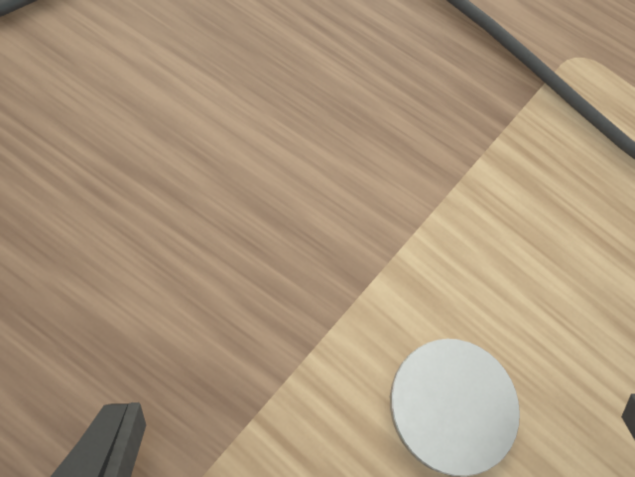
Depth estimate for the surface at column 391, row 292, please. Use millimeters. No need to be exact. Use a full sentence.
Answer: In camera coordinates, the surface at column 391, row 292 has a depth of 113 mm.
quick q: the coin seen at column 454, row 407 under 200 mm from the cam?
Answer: yes
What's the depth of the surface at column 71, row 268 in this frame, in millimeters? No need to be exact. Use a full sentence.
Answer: Seen from the camera, the surface at column 71, row 268 lies at a depth of 107 mm.
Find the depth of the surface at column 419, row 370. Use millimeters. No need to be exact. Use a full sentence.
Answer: Relative to the camera, the surface at column 419, row 370 sits at a depth of 106 mm.
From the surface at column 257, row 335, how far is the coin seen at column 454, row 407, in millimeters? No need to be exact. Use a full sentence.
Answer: The coin seen at column 454, row 407 lies at a distance from the surface at column 257, row 335 of about 39 mm.
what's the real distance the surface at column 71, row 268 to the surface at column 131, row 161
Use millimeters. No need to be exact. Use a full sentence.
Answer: In the real scene, the surface at column 71, row 268 and the surface at column 131, row 161 are separated by 25 mm, point to point.
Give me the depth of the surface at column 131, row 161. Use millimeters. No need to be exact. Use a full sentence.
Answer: From the lens, the surface at column 131, row 161 is about 117 mm away.
